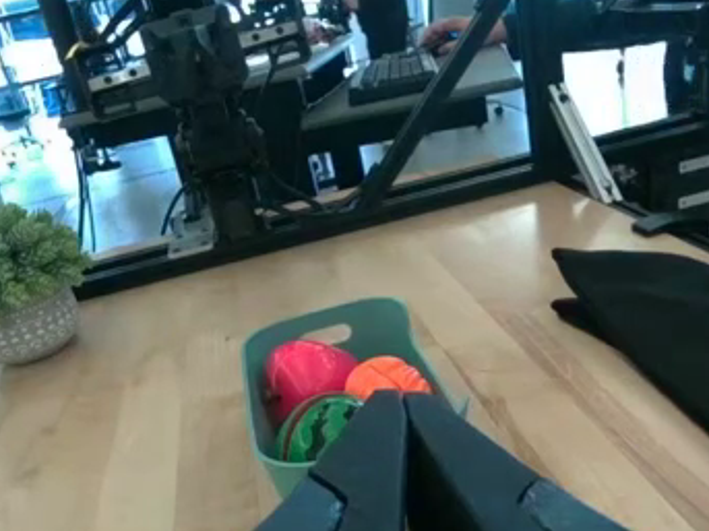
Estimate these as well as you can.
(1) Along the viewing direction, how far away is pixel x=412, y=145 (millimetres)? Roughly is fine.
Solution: 753 millimeters
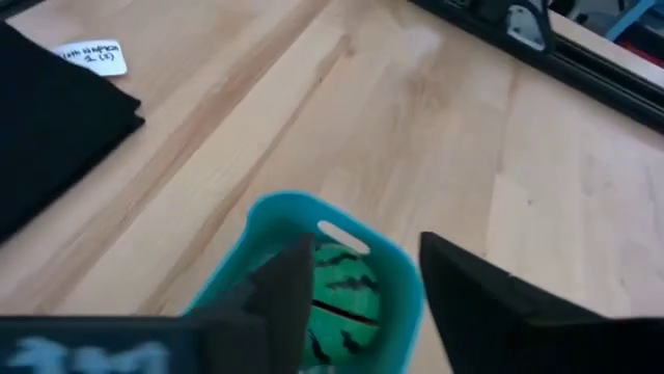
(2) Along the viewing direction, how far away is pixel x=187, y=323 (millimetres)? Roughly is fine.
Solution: 34 millimeters
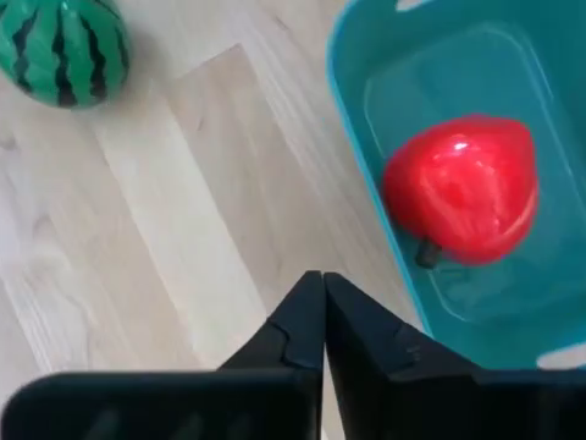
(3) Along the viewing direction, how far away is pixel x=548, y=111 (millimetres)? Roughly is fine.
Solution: 175 millimeters
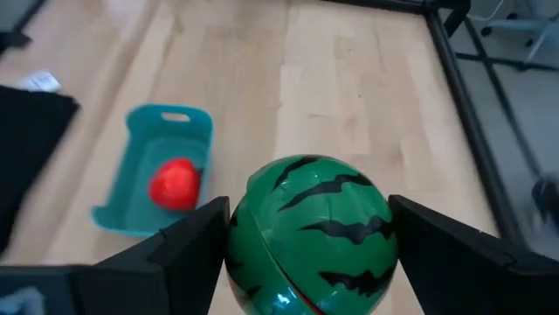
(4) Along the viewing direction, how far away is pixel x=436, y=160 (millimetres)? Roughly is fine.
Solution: 417 millimeters
